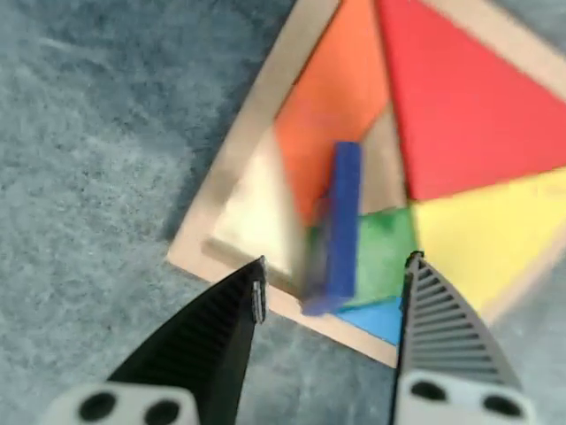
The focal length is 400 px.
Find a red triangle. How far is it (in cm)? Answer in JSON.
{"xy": [480, 126], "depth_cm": 12.5}
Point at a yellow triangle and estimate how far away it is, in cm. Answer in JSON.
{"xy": [480, 236], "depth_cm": 13.9}
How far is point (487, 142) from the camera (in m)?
0.127
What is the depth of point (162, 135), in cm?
13.3
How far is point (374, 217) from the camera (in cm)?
13.6
